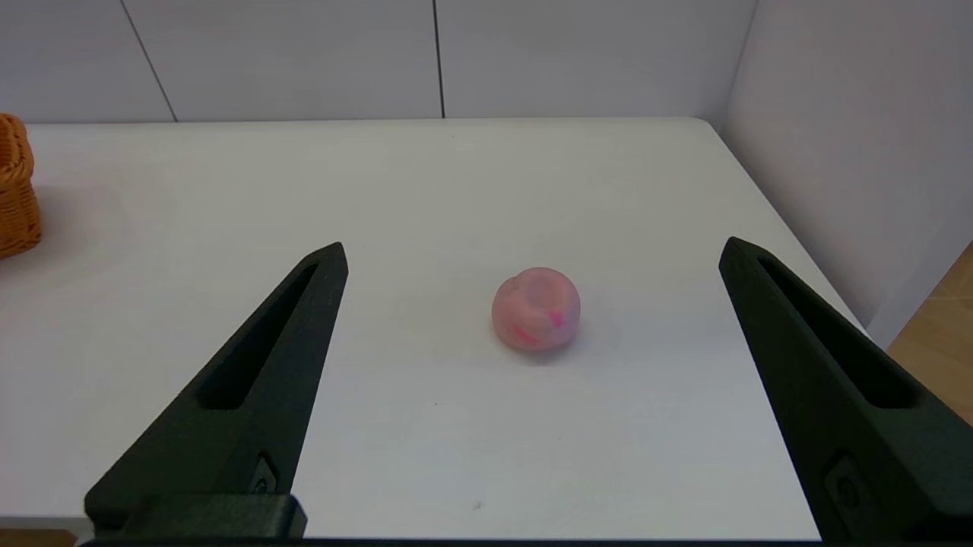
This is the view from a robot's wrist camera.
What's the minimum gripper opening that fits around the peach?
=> 6.3 cm
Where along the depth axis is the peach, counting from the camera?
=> 33.9 cm
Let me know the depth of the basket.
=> 46.0 cm
